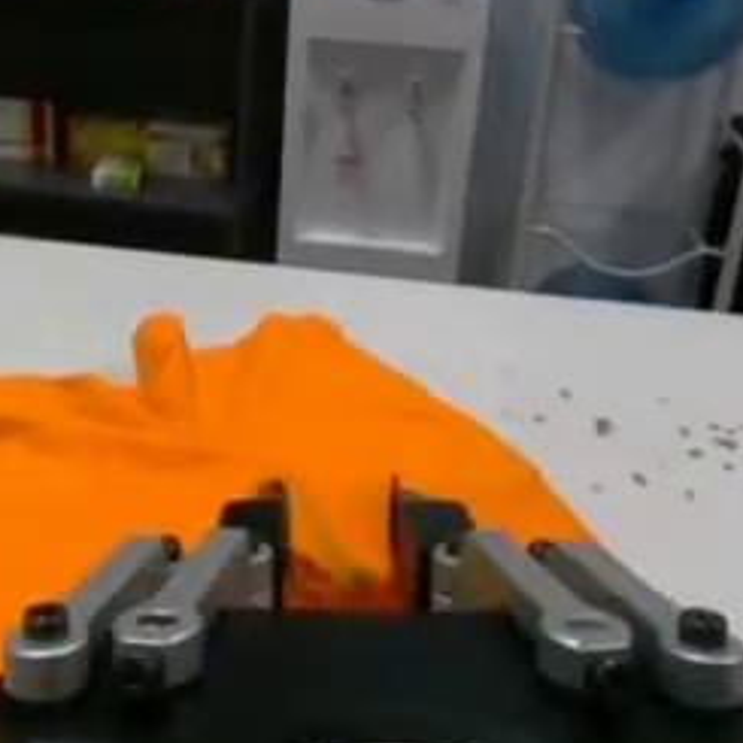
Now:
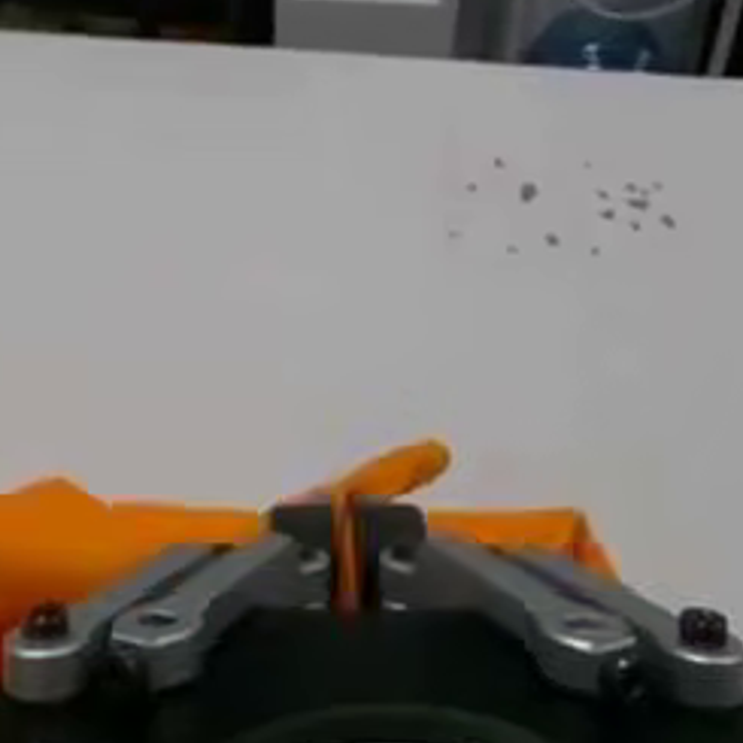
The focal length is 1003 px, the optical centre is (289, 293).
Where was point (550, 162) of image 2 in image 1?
[614, 396]
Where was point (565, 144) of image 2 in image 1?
[632, 377]
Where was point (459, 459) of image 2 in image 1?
hidden
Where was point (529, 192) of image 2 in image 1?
[603, 427]
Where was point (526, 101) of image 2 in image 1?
[581, 332]
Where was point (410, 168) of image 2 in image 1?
[467, 395]
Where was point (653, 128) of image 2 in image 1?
[723, 365]
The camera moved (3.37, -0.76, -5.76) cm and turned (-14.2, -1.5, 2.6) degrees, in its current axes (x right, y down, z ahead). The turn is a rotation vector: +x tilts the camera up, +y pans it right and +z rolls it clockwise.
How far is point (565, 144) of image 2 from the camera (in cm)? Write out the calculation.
In image 1: (632, 377)
Lens distortion: small
Without the rotation = (632, 377) rotated by (14.2, 1.5, -2.6) degrees = (664, 110)
Shift in x = 664 - 565 = 99 px
Pixels from centre = 664 - 289 = 375 px
Depth = (focal length * move right - pixels from centre * move ahead) / shift = (1003 * 3.37 - 375 * (-5.76)) / 99 = (3380.11 - (-2160)) / 99 = 5540.11 / 99 = 56.0 cm
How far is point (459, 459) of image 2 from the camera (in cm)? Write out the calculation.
In image 1: hidden, so can't triangulate
Depth by eye: about 37.9 cm
